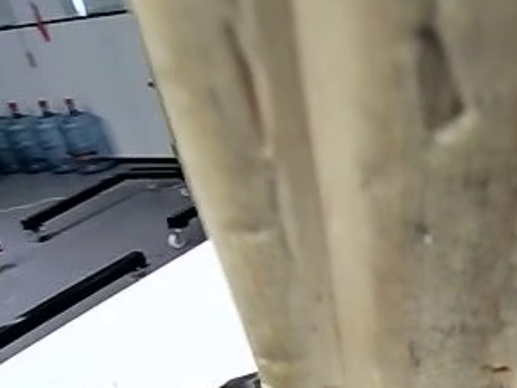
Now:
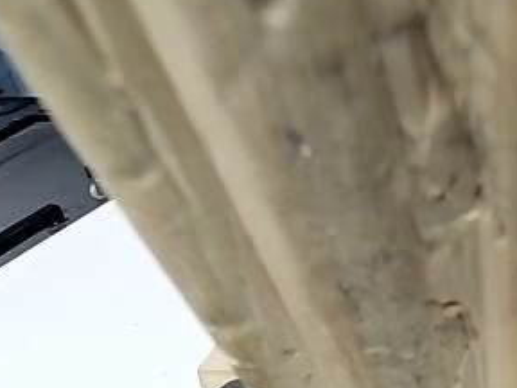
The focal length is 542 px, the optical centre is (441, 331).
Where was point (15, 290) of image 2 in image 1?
[134, 312]
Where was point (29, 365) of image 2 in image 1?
[147, 367]
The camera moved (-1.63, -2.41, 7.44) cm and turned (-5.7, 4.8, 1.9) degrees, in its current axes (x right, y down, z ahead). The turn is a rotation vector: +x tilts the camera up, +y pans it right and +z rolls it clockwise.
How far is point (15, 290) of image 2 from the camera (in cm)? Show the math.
In image 1: (134, 312)
Lens distortion: small
Without the rotation = (134, 312) rotated by (5.7, -4.8, -1.9) degrees = (67, 267)
Parallax in x = 67 - 15 = 52 px
Pixels from centre = 67 - 441 = -374 px
Depth = (focal length · move right - pixels from centre · move ahead) / parallax = (542 · (-1.63) - (-374) · 7.44) / 52 = (-883.46 - (-2782.56)) / 52 = 1899.1 / 52 = 36.5 cm
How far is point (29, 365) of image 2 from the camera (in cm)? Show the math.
In image 1: (147, 367)
Lens distortion: small
Without the rotation = (147, 367) rotated by (5.7, -4.8, -1.9) degrees = (87, 324)
Parallax in x = 87 - 29 = 58 px
Pixels from centre = 87 - 441 = -354 px
Depth = (focal length · move right - pixels from centre · move ahead) / parallax = (542 · (-1.63) - (-354) · 7.44) / 58 = (-883.46 - (-2633.76)) / 58 = 1750.3 / 58 = 30.2 cm
